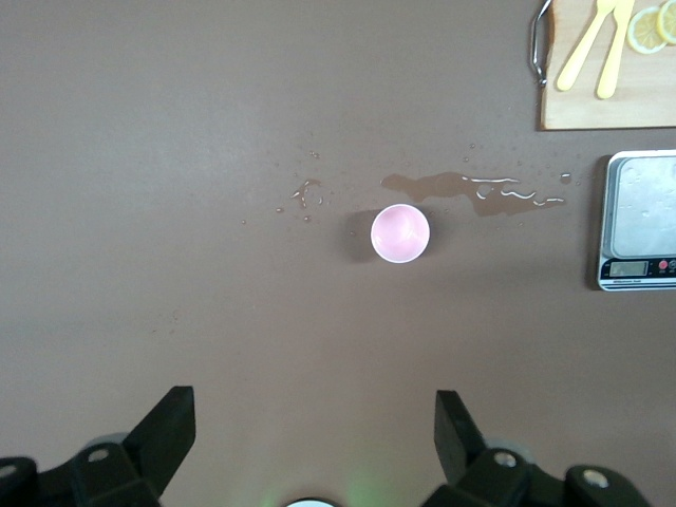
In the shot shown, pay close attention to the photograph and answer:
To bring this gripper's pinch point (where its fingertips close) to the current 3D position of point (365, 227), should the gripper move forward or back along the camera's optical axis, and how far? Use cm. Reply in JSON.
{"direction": "forward", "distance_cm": 45.4}

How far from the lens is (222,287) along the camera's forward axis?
2.090 ft

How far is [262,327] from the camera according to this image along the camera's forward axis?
649 millimetres

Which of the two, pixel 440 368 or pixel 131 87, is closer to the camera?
pixel 131 87

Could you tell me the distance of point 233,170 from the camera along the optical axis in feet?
1.975

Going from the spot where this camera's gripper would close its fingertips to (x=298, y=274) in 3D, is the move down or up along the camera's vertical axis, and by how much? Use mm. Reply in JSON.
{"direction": "up", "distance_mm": 37}

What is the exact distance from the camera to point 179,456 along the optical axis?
13.7 cm

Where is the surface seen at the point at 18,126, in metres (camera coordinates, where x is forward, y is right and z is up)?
(0.590, -0.469, 0.192)

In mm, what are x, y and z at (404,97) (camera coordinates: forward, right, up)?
(581, 89, 228)

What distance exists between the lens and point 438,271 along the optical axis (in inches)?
24.82

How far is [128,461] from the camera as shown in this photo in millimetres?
109

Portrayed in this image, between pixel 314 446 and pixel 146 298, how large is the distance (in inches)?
14.48

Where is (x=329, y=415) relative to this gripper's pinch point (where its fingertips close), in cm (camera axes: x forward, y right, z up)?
(51.4, -1.0, -19.9)

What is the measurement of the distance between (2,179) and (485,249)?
73.2 cm

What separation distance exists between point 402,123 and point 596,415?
0.572 meters

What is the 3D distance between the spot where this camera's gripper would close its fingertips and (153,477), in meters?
0.063

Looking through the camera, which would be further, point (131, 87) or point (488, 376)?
point (488, 376)

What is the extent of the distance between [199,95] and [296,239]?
0.812ft

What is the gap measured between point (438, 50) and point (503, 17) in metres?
0.096

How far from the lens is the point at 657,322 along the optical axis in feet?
2.109

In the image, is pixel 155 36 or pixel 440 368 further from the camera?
pixel 440 368

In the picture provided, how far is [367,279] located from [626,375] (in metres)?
0.454

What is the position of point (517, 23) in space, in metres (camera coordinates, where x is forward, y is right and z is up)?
(0.559, 0.242, 0.323)

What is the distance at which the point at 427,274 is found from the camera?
63.1cm

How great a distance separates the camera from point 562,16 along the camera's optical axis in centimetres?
54.6
